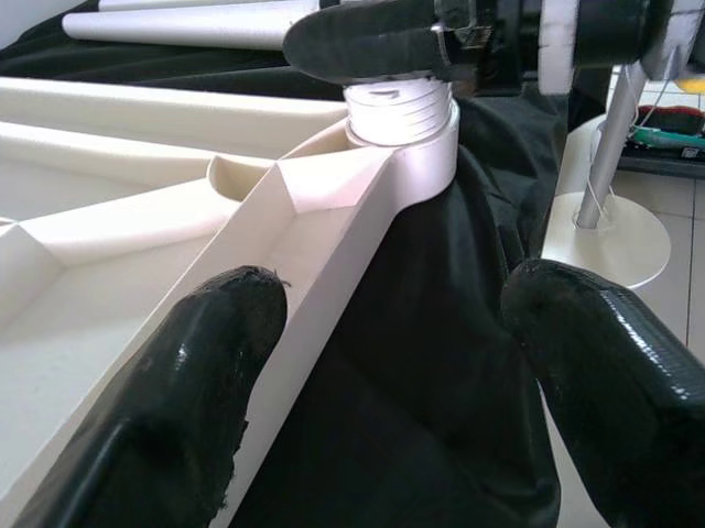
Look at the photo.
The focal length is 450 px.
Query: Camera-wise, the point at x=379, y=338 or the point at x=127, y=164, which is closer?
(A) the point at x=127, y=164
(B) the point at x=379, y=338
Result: (B) the point at x=379, y=338
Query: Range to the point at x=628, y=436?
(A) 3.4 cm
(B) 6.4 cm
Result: (B) 6.4 cm
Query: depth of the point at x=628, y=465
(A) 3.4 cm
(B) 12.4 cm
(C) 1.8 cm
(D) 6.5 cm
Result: (D) 6.5 cm
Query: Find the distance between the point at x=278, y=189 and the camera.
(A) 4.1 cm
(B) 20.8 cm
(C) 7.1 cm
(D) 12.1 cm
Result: (B) 20.8 cm
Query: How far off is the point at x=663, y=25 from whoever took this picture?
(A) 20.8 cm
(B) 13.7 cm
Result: (B) 13.7 cm
